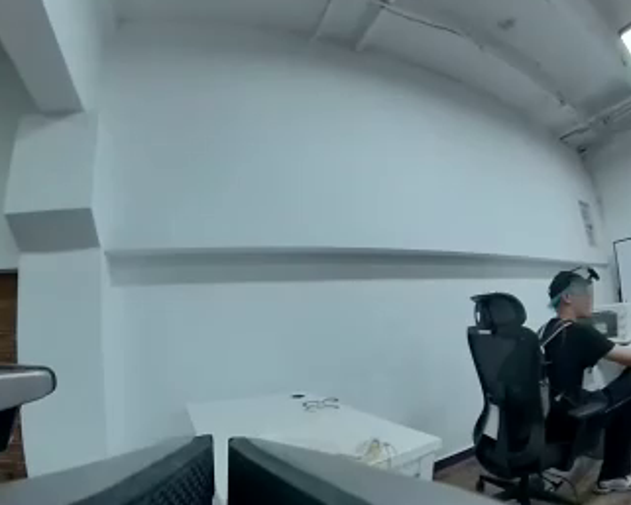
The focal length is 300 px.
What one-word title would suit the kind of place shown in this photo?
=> Office
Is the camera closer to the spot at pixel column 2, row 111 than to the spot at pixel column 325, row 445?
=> No.
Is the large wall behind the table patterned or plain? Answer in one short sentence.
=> The wall is plain, with a smooth pale surface.
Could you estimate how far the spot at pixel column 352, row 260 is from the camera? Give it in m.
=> 1.9
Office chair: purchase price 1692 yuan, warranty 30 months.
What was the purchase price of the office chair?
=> 1692 yuan
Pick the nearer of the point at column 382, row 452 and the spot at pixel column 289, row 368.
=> point at column 382, row 452
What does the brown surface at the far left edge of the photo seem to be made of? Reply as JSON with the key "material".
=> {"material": "wood"}
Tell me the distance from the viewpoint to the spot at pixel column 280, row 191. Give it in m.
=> 1.6
